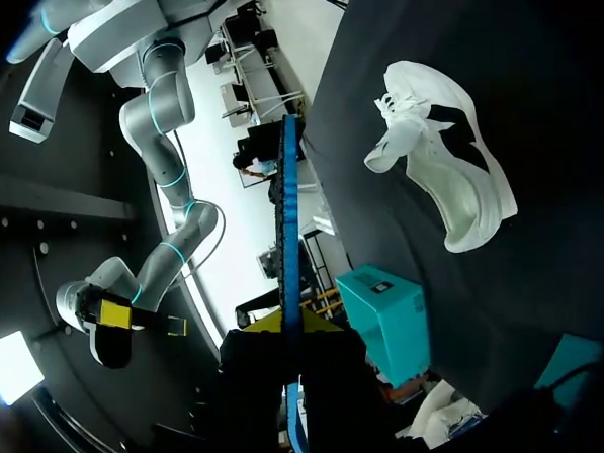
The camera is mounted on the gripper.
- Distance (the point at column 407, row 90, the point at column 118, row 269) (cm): 62.4
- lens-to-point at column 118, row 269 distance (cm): 33.2
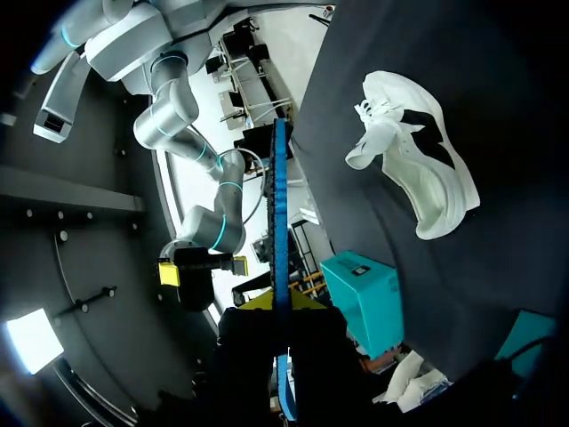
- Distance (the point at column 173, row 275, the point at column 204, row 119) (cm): 396.5
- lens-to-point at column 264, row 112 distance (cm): 307.8
